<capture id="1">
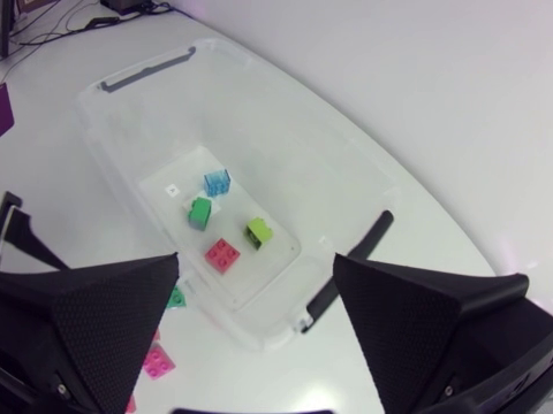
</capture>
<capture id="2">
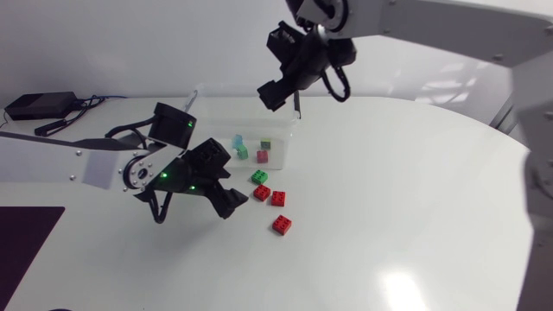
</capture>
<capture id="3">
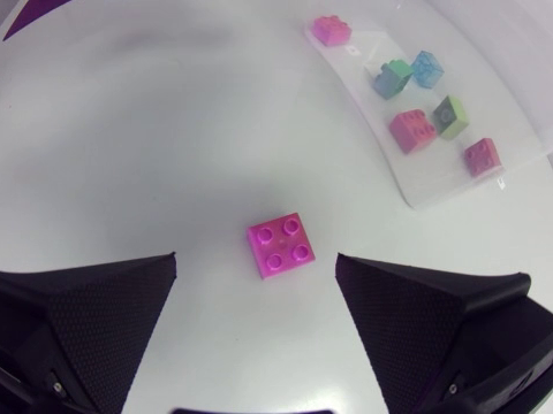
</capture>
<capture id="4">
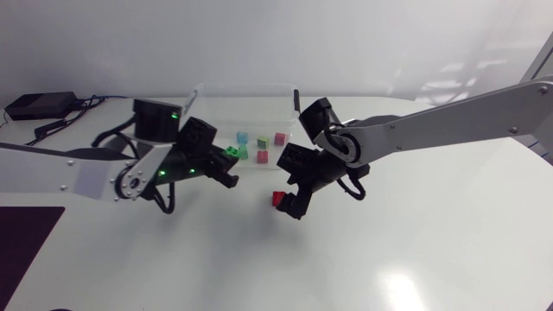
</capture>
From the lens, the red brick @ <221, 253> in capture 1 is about 0.309 m away.
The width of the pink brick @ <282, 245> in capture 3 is 0.033 m.
